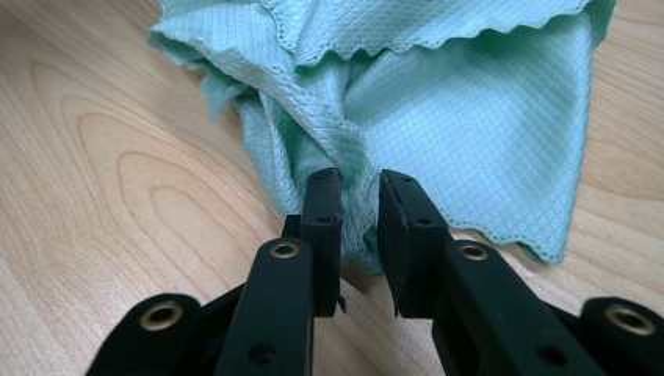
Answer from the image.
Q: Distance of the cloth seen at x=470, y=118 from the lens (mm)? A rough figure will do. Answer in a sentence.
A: Along the camera's viewing axis, the cloth seen at x=470, y=118 is 121 mm out.
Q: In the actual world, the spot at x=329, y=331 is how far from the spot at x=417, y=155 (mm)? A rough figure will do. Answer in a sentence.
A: A string stretched from the spot at x=329, y=331 to the spot at x=417, y=155 would measure 60 mm.
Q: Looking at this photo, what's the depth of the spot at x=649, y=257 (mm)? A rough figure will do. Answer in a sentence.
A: The camera sees the spot at x=649, y=257 at a depth of 109 mm.
